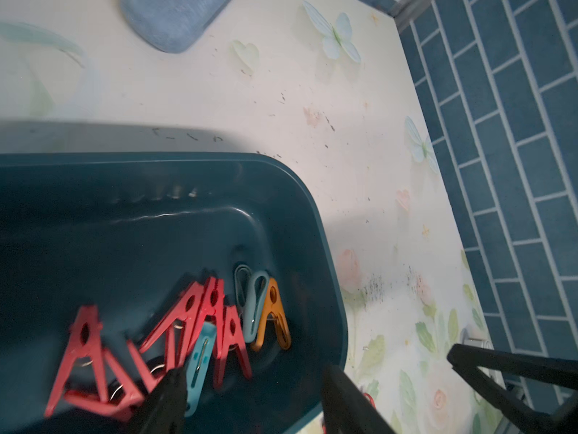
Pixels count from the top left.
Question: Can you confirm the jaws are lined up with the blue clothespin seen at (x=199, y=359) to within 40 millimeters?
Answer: no

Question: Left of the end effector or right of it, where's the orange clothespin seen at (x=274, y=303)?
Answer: Right for the orange clothespin seen at (x=274, y=303).

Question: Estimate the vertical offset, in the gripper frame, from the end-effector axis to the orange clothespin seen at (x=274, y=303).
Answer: It's 58 millimeters down in the gripper's frame.

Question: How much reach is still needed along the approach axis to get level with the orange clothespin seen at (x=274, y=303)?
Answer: Something like 98 millimeters.

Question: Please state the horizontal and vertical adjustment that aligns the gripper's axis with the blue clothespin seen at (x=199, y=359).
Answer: Go 38 millimeters left and 63 millimeters down.

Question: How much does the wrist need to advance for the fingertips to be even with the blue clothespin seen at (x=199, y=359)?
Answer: Approx. 52 millimeters.

